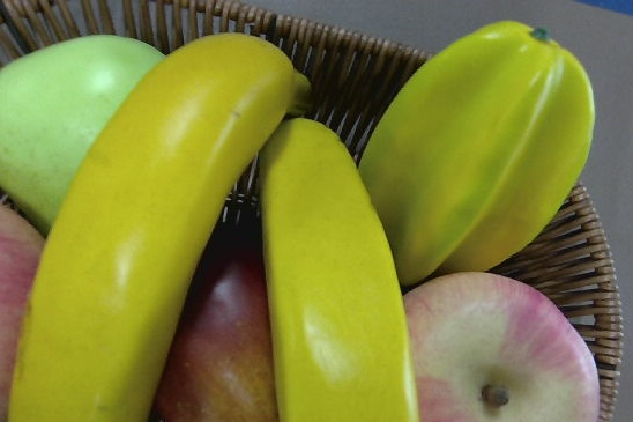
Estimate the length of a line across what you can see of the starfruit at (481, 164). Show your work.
Actual size ≈ 7.1 cm
Edge pixels: (404, 87), (544, 226)
Apparent size = √((544 - 404)² + (226 - 87)²) = 197 px
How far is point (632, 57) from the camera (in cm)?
27.3
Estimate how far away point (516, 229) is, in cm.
19.0
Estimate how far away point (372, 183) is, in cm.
19.3
